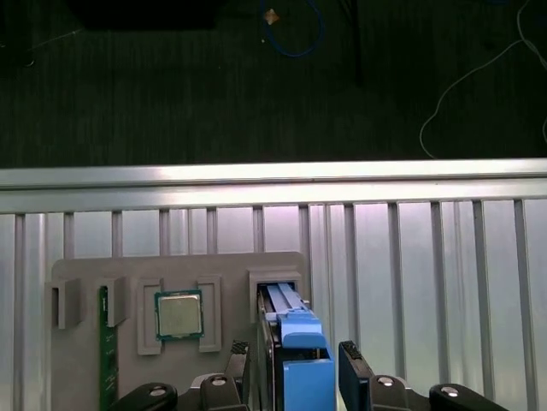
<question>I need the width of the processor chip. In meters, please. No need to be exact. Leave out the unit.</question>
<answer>0.04</answer>
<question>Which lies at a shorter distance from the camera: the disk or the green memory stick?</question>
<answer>disk</answer>
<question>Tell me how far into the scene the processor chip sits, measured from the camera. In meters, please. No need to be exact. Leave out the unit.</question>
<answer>0.26</answer>
